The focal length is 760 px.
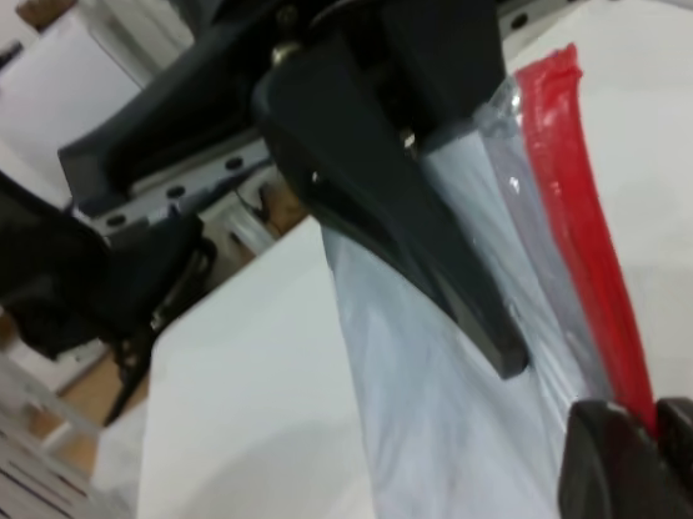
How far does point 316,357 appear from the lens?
1.609ft

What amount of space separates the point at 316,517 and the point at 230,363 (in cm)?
18.7

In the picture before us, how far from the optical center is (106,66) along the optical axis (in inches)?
72.12

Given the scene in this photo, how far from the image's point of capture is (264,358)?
0.53m

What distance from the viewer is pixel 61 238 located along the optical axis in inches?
67.44

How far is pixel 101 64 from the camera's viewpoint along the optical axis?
5.986ft

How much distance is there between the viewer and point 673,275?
0.35 m

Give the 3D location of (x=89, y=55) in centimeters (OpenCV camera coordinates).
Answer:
(-61.1, -48.5, 180.8)

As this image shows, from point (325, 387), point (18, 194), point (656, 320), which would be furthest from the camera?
point (18, 194)

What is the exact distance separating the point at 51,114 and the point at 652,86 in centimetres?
171.0

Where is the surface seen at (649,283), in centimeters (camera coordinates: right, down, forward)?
(13.9, 1.1, 35.5)

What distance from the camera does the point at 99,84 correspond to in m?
1.85

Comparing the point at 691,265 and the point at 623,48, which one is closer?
the point at 691,265

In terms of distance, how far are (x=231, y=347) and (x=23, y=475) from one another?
0.77 meters

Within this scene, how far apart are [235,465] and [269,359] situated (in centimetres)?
8.2

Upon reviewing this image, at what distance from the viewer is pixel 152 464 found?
0.54m

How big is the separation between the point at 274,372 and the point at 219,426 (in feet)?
0.17

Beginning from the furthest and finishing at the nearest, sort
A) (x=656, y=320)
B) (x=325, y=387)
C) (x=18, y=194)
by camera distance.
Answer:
(x=18, y=194), (x=325, y=387), (x=656, y=320)

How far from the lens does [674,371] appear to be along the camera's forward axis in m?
0.32

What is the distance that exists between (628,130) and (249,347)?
0.29 metres

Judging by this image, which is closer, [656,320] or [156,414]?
[656,320]

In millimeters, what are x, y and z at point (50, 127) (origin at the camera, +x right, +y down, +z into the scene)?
(-738, -329, 1895)

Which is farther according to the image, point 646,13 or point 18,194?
point 18,194
